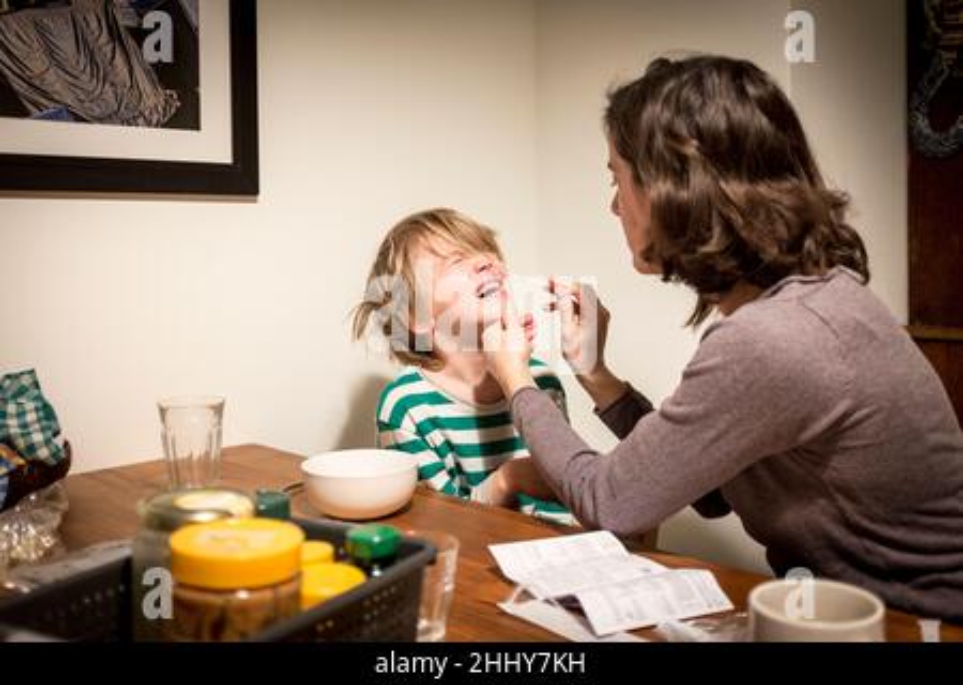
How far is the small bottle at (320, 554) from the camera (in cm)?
72.7
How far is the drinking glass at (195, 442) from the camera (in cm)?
133.7
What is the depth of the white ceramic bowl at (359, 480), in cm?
117.5
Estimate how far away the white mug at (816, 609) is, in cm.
66.9
